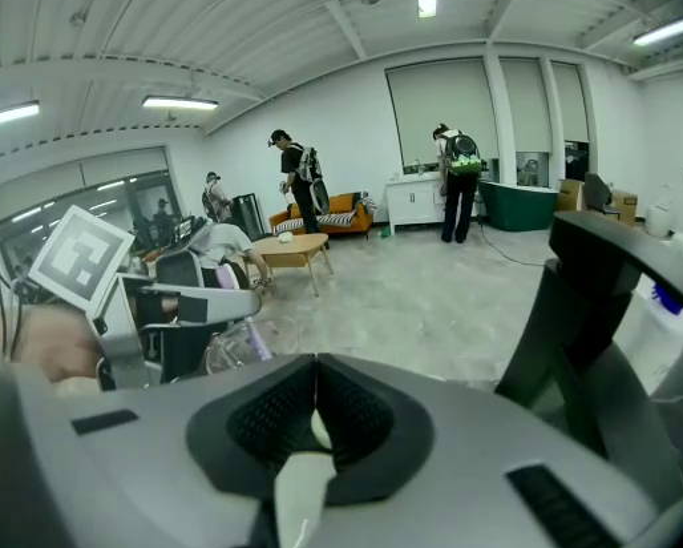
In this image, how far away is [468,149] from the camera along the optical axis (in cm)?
169.7

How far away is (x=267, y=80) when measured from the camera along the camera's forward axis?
2329 millimetres

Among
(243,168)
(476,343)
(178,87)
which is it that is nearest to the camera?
(476,343)

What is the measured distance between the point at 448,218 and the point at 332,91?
2.724 meters

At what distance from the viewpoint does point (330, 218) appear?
9.765 ft

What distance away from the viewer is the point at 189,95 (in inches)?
72.91

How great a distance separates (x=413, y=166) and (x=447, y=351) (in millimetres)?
2860

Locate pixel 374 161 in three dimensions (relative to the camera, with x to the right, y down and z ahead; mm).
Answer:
(571, -1820, 3001)

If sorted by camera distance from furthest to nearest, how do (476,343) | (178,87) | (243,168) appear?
(243,168), (178,87), (476,343)

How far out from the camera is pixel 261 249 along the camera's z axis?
1.809 metres

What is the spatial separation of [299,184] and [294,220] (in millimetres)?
1058

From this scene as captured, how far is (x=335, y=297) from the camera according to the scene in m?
1.756

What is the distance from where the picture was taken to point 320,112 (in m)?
2.770

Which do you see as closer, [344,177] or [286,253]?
[286,253]

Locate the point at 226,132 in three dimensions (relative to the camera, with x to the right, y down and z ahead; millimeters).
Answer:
(-2396, -3027, 3243)

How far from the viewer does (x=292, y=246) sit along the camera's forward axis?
1.728 metres

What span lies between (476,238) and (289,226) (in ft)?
9.167

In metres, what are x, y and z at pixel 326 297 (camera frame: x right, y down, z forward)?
(-0.133, 0.207, 1.774)

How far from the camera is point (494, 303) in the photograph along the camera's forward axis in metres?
1.330

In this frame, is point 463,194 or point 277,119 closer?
point 463,194

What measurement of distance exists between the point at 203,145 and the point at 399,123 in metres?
4.150

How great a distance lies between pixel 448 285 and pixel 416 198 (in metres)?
1.483

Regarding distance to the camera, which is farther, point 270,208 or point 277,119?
point 270,208
